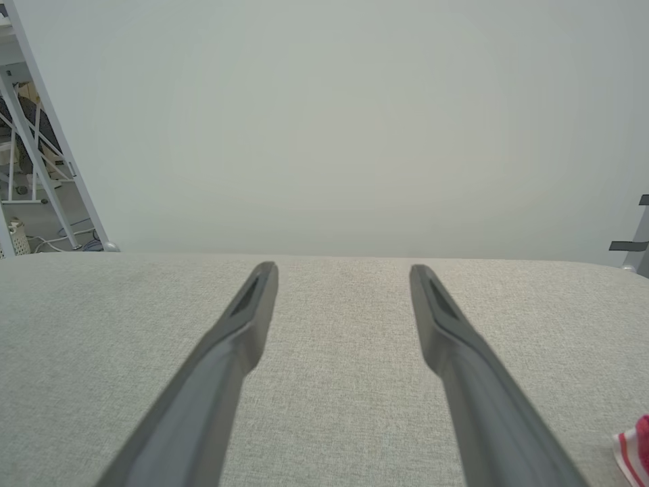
Which is farther away in this picture, the spot at pixel (401,260) or the spot at pixel (220,159)?
Answer:
the spot at pixel (220,159)
Tell me the distance from the viewpoint to the spot at pixel (550,242). Answer in cm.
Answer:
61.8 cm
Which object, the spot at pixel (647,452) or the spot at pixel (176,160), has more distance to the camera?
Answer:
the spot at pixel (176,160)
In three-dimensional space, how far apart are the spot at pixel (550,242) and the spot at pixel (647,452)? Answer in cm.
Answer:
50.6 cm
depth from camera for the spot at pixel (633,228)
Answer in cm.
Answer:
57.5 cm
How far into the scene is the spot at pixel (218,142), counting from the camera? Answer in cm.
Answer:
66.3 cm
Report the point-to-point distance between the spot at pixel (220,159) and the spot at pixel (176,160). Answer in cm.
Answer:
10.5 cm
What's the length of the vector from the spot at pixel (401,260) to the spot at pixel (633,228)? Answer in cm.
Answer:
46.9 cm
